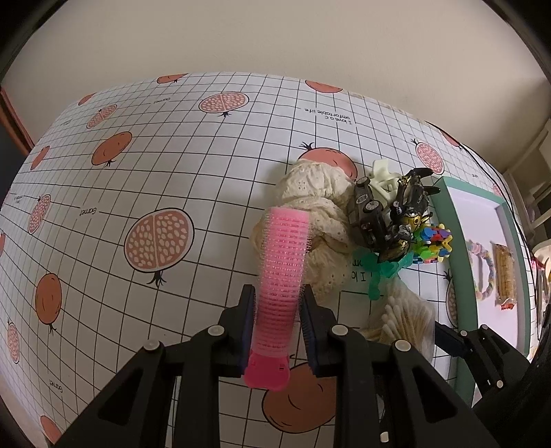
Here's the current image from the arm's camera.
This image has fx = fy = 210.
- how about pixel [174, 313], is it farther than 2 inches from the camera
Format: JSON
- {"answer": true}
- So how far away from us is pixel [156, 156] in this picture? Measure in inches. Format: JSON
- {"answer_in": 8.0}
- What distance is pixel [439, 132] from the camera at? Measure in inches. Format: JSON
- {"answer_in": 11.4}
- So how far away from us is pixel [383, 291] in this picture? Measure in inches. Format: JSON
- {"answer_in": 6.3}
